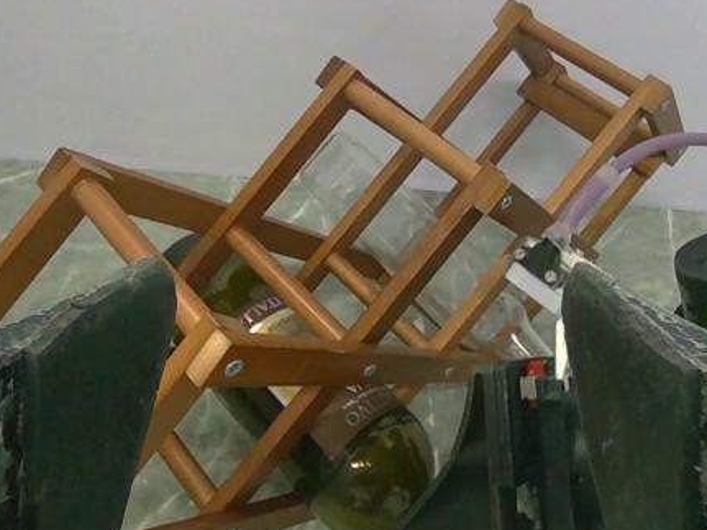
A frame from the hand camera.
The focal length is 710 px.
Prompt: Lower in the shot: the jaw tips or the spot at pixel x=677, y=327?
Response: The spot at pixel x=677, y=327.

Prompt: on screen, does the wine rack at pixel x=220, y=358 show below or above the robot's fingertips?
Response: Below.

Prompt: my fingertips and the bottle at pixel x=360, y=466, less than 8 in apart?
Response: No.

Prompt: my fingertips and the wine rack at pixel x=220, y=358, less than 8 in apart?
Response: Yes.

